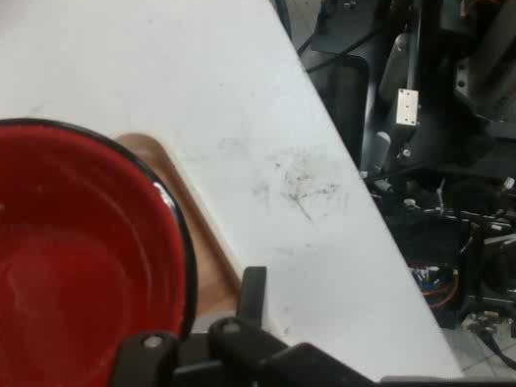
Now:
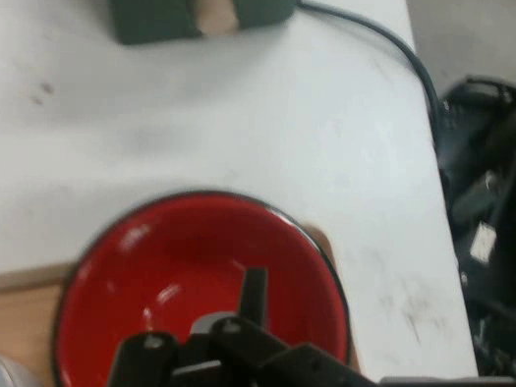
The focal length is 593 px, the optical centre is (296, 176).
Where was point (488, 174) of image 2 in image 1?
[398, 37]
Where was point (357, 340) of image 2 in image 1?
[237, 244]
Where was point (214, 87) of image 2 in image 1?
out of view
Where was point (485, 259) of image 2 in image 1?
[412, 122]
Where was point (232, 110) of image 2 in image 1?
[11, 36]
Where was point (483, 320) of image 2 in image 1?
[440, 190]
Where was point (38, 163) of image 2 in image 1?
out of view
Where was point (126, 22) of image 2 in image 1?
out of view
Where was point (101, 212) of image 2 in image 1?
out of view
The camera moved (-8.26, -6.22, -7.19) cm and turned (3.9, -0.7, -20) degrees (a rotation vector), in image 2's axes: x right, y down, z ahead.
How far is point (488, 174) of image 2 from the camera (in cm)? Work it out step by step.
In image 1: (398, 37)
Lens distortion: small
With the camera's turn undone = (398, 37) rotated by (-3.9, 0.7, 20) degrees = (438, 122)
Shift in y = 122 − 174 = -52 px
Pixels from centre = 122 − 176 = -54 px
Depth = (focal length × move down − pixels from centre × move ahead) / shift = (593 × (-6.22) − (-54) × (-7.19)) / (-52) = (-3688.46 − 388.26) / (-52) = -4076.72 / (-52) = 78.4 cm
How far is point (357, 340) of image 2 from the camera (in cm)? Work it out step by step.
In image 1: (237, 244)
Lens distortion: small
With the camera's turn undone = (237, 244) rotated by (-3.9, 0.7, 20) degrees = (217, 261)
Shift in x = 217 − 357 = -140 px
Pixels from centre = 217 − 296 = -79 px
Depth = (focal length × move right − pixels from centre × move ahead) / shift = (593 × (-8.26) − (-79) × (-7.19)) / (-140) = (-4898.18 − 568.01) / (-140) = -5466.19 / (-140) = 39.0 cm
